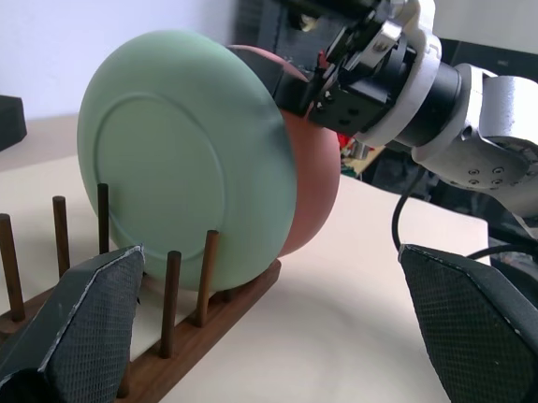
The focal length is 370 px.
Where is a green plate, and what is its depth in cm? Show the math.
Pixel: (181, 126)
Edges: (119, 47), (257, 275)
Apparent size = √((257 - 119)² + (275 - 47)²) = 267 px
True size ≈ 17.8 cm
Distance = focal length · true size / apparent size = 370 · 17.8 / 267 = 24.7 cm
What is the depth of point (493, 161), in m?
0.213
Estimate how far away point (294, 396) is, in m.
0.243
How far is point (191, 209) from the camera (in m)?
0.246
